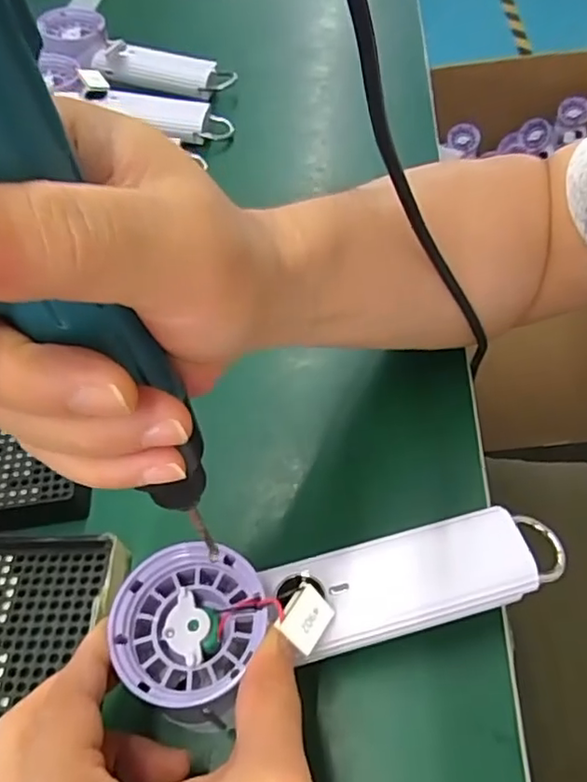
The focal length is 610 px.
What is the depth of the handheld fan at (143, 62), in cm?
58.9
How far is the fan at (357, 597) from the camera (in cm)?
24.8
